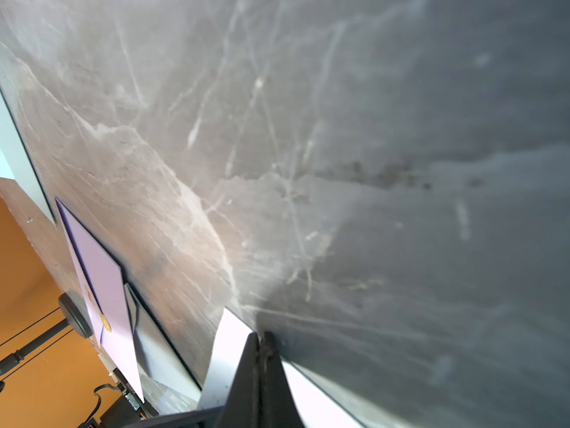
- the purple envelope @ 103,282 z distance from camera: 19.9 centimeters
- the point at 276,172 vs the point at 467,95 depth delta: 2.3 centimeters
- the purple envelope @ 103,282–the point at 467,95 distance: 25.9 centimeters
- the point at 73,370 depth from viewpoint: 63.7 centimeters
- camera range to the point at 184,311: 13.7 centimeters
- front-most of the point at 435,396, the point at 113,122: the point at 435,396
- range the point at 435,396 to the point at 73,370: 94.3 centimeters
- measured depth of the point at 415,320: 6.0 centimeters
